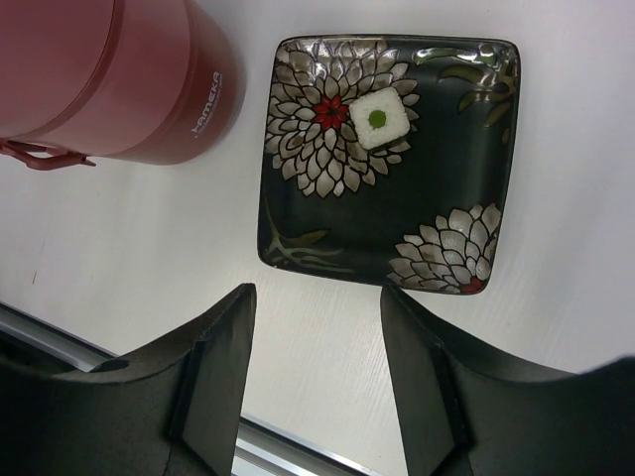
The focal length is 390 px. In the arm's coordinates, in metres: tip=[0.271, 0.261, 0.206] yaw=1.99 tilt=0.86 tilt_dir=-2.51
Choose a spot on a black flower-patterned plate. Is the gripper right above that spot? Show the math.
Black flower-patterned plate: pixel (404, 213)
Where the gripper would land: (370, 257)
Offset right in the picture ≈ 0.027 m
Offset up in the picture ≈ 0.036 m
Picture right, in the arm's axes = (cos(yaw), sin(yaw)) = (cos(1.99), sin(1.99)) = (-0.407, 0.913)
Picture up, in the arm's axes = (-sin(yaw), cos(yaw)) = (-0.913, -0.407)
Move = offset right × picture right + offset up × picture up = 0.027 × (-0.407, 0.913) + 0.036 × (-0.913, -0.407) = (-0.044, 0.010) m
New position = tip + move = (0.271, 0.261) + (-0.044, 0.010) = (0.227, 0.271) m
Distance to move = √((-0.044)² + 0.010²) = 0.045 m
Lined up (within 0.02 m)? 0.045 ≥ 0.02, so no
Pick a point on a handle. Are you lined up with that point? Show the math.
Handle: pixel (61, 159)
Where the gripper would land: (370, 257)
Offset right in the picture ≈ -0.202 m
Offset up in the picture ≈ 0.074 m
Picture right, in the arm's axes = (cos(yaw), sin(yaw)) = (cos(1.99), sin(1.99)) = (-0.407, 0.913)
Picture up, in the arm's axes = (-sin(yaw), cos(yaw)) = (-0.913, -0.407)
Move = offset right × picture right + offset up × picture up = -0.202 × (-0.407, 0.913) + 0.074 × (-0.913, -0.407) = (0.015, -0.215) m
New position = tip + move = (0.271, 0.261) + (0.015, -0.215) = (0.286, 0.046) m
Distance to move = √(0.015² + (-0.215)²) = 0.216 m
Lined up (within 0.02 m)? 0.216 ≥ 0.02, so no
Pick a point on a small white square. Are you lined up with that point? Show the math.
Small white square: pixel (378, 114)
Where the gripper would land: (370, 257)
Offset right in the picture ≈ 0.009 m
Offset up in the picture ≈ 0.111 m
Picture right, in the arm's axes = (cos(yaw), sin(yaw)) = (cos(1.99), sin(1.99)) = (-0.407, 0.913)
Picture up, in the arm's axes = (-sin(yaw), cos(yaw)) = (-0.913, -0.407)
Move = offset right × picture right + offset up × picture up = 0.009 × (-0.407, 0.913) + 0.111 × (-0.913, -0.407) = (-0.105, -0.037) m
New position = tip + move = (0.271, 0.261) + (-0.105, -0.037) = (0.166, 0.224) m
Distance to move = √((-0.105)² + (-0.037)²) = 0.111 m
Lined up (within 0.02 m)? 0.111 ≥ 0.02, so no
